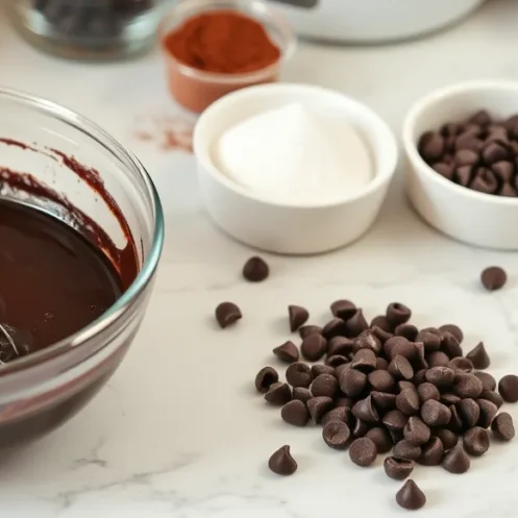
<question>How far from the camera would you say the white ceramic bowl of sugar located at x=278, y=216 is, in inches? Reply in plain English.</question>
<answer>The white ceramic bowl of sugar located at x=278, y=216 sits 39.5 inches from the camera.</answer>
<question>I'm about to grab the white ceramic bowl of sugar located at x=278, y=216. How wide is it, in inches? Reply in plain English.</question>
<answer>A gripper closing on the white ceramic bowl of sugar located at x=278, y=216 needs an opening of about 3.7 inches.</answer>
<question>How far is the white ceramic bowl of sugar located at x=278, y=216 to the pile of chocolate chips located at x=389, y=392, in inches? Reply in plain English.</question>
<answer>Measured in 3D, the distance from the white ceramic bowl of sugar located at x=278, y=216 to the pile of chocolate chips located at x=389, y=392 is 4.5 inches.</answer>
